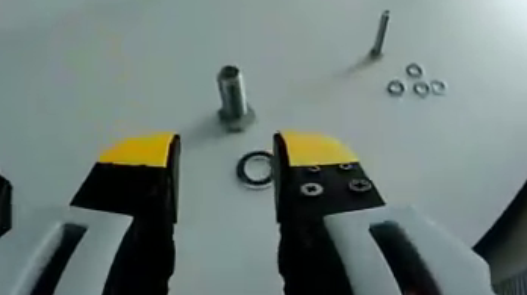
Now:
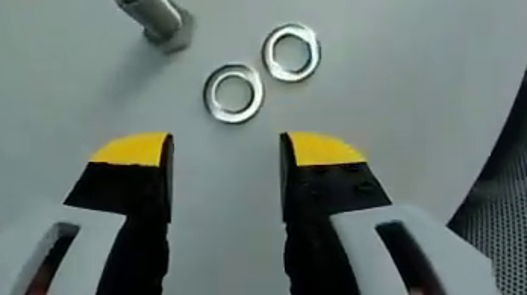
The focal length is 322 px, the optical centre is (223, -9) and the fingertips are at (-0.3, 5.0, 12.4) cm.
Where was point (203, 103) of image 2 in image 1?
[237, 170]
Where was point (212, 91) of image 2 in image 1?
[246, 164]
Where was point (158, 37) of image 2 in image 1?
[229, 114]
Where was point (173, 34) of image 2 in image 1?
[240, 117]
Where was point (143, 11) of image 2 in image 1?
[230, 89]
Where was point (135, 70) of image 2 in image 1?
[201, 132]
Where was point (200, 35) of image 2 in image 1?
[254, 128]
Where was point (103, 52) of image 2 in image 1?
[181, 114]
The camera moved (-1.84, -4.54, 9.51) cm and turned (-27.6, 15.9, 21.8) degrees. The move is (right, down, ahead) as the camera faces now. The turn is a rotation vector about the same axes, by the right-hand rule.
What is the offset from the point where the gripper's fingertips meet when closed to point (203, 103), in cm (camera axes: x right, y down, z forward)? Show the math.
Match in image 1: (237, 170)
Lens distortion: too large to triangulate
Depth by eye ≈ 18.7 cm
Right of the camera ≈ -1.2 cm
Down from the camera ≈ 6.8 cm
From the fingertips = (right, down, depth) - fingertips = (-1.2, 6.8, 18.7) - (-0.3, 5.0, 12.4) = (-0.9, 1.8, 6.3) cm
Would the fingertips close on that exact spot? no
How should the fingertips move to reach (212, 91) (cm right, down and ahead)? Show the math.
Match in image 1: (246, 164)
Lens distortion: too large to triangulate
Depth by eye ≈ 18.9 cm
Right of the camera ≈ -0.6 cm
Down from the camera ≈ 6.1 cm
From the fingertips = (right, down, depth) - fingertips = (-0.6, 6.1, 18.9) - (-0.3, 5.0, 12.4) = (-0.3, 1.1, 6.5) cm
Would the fingertips close on that exact spot? no
